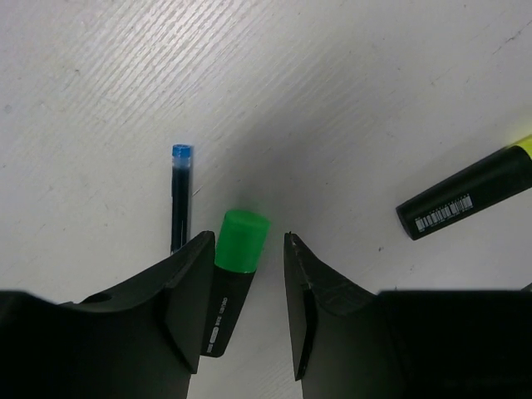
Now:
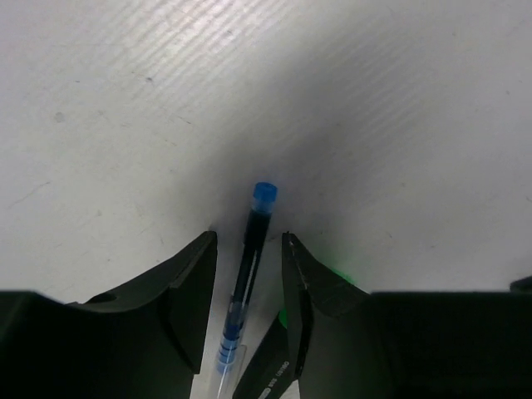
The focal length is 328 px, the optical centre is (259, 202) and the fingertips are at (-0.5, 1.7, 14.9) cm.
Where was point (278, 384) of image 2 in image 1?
[224, 322]
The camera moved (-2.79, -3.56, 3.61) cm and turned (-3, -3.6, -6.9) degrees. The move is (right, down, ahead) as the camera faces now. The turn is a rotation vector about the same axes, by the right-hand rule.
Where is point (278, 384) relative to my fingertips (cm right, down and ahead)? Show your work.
Same point in image 1: (224, 322)
Lens distortion: small
With the camera's turn undone = (224, 322) rotated by (3, 3.6, 6.9) degrees = (232, 299)
Parallax in y = 299 - 384 = -85 px
Pixels from centre = 299 - 202 = 97 px
Depth = (focal length * move down - pixels from centre * move ahead) / parallax = (328 * (-3.56) - 97 * 3.61) / (-85) = (-1167.68 - 350.17) / (-85) = -1517.85 / (-85) = 17.9 cm
Right of the camera = (x - centre x) * depth / focal length = (278 - 259) * 17.9 / 328 = 1.0 cm
Down from the camera = (y - centre y) * depth / focal length = (384 - 202) * 17.9 / 328 = 9.9 cm
From the fingertips = (right, down, depth) - fingertips = (1.0, 9.9, 17.9) - (-0.5, 1.7, 14.9) = (1.5, 8.2, 3.0) cm
Between the fingers? no
